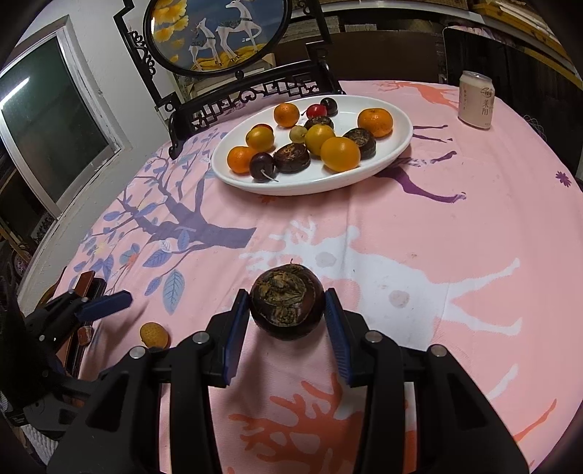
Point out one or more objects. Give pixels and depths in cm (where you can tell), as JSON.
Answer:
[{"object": "white oval plate", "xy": [364, 175], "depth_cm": 18.0}, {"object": "dark brown wrinkled fruit", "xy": [287, 301], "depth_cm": 10.6}, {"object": "pale drink can", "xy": [476, 100]}, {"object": "tan fruit", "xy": [154, 334], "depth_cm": 14.5}]

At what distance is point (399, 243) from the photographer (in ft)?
0.525

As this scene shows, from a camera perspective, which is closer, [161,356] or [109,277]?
[161,356]

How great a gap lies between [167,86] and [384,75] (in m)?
1.290

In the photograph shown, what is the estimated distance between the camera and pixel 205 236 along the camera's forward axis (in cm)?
22.3

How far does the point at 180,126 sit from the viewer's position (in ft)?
1.418

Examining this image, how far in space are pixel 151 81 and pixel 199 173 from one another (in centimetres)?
30.3

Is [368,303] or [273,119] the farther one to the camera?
[273,119]

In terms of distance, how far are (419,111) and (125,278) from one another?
0.502 m

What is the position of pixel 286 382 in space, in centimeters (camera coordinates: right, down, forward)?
(-0.1, 9.0, 11.9)

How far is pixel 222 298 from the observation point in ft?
0.563

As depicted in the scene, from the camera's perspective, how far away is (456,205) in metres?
0.162

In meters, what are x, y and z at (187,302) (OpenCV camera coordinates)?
(-0.089, 0.057, 0.178)

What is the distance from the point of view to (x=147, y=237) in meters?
0.259

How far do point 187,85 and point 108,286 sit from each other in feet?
5.021

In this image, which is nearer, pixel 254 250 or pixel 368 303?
pixel 368 303

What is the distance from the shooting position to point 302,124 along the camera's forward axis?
324 millimetres

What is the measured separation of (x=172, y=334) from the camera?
161mm
